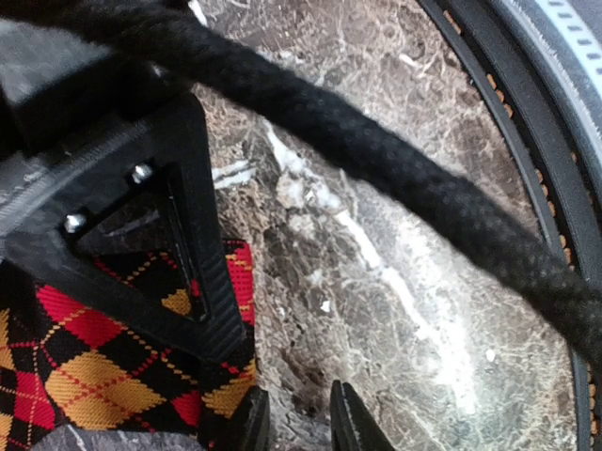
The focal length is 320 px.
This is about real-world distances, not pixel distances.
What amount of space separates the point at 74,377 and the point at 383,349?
4.79 inches

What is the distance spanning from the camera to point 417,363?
0.356ft

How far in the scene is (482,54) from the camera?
12.9 centimetres

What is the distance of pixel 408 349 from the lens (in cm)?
11.0

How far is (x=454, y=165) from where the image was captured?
0.119 meters

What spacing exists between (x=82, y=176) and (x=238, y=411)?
70mm

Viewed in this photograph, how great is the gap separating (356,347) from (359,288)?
22 millimetres

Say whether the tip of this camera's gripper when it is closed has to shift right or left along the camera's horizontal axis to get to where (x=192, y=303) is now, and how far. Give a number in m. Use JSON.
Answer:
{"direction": "left", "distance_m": 0.038}

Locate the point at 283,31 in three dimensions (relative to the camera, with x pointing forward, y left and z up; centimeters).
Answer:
(13.7, 0.5, 9.5)

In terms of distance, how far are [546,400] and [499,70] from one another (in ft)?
0.519

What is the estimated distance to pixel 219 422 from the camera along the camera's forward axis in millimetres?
92

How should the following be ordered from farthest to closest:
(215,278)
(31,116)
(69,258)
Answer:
(215,278), (69,258), (31,116)

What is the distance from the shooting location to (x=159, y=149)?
76mm

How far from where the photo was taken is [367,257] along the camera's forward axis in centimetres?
11.7

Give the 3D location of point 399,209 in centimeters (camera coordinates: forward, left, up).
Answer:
(11.9, -4.1, 0.7)

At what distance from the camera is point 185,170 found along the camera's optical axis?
8.3 cm

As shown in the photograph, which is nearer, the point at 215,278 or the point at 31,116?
the point at 31,116

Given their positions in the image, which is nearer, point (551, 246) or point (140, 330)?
point (140, 330)

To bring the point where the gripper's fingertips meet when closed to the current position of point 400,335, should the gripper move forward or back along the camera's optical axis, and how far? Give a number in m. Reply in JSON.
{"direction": "forward", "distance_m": 0.018}

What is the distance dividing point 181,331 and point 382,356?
0.072m

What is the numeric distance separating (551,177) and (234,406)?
0.532ft

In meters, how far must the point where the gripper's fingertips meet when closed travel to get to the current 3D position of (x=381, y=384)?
0.035

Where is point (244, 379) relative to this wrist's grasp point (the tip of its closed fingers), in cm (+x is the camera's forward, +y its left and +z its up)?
(0.6, 1.9, 0.3)

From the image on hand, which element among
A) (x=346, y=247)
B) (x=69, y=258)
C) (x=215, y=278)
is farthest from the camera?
(x=346, y=247)

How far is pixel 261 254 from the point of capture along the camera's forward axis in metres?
0.120

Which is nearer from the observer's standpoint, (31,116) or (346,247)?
(31,116)

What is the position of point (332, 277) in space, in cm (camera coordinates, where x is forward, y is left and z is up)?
(11.7, -1.4, -1.9)
